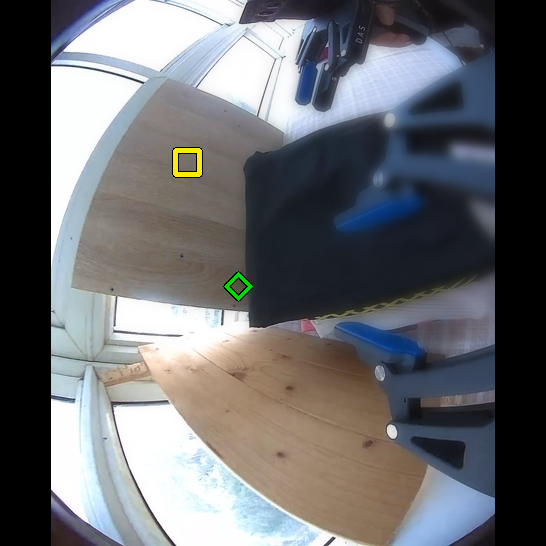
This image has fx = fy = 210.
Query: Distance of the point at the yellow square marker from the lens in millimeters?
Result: 342
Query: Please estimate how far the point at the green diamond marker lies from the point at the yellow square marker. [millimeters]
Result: 276
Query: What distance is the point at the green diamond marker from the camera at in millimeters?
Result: 414
